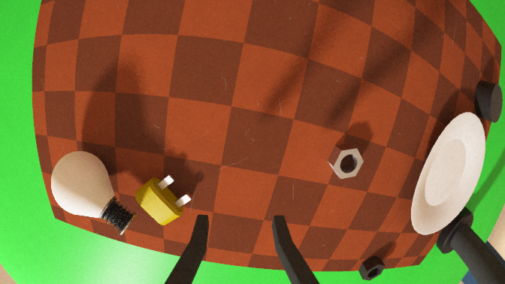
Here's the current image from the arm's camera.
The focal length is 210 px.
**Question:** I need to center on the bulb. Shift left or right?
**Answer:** Left

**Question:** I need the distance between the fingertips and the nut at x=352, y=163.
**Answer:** Around 10.9 cm

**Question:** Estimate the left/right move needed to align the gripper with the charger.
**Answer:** 6.6 cm left

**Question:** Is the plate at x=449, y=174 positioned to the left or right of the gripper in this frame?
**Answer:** Right

